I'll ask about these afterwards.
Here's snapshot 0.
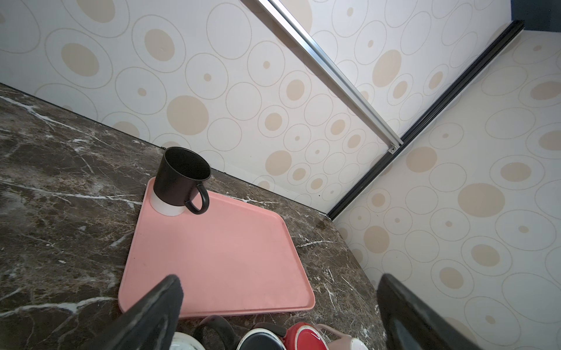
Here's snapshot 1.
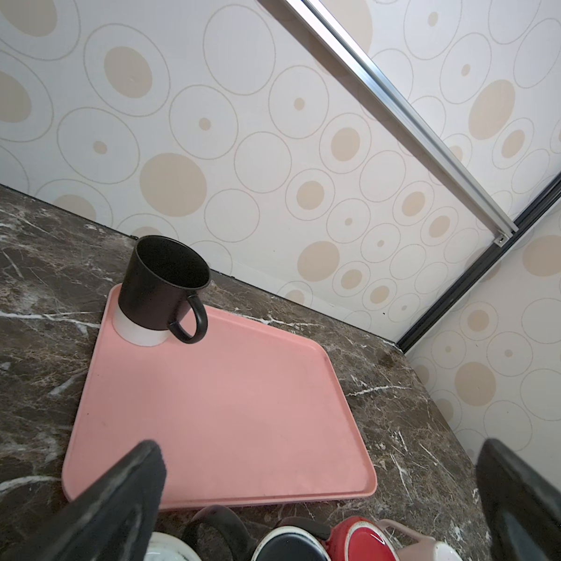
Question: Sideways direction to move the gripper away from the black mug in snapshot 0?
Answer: Right

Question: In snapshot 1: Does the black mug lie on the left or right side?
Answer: Left

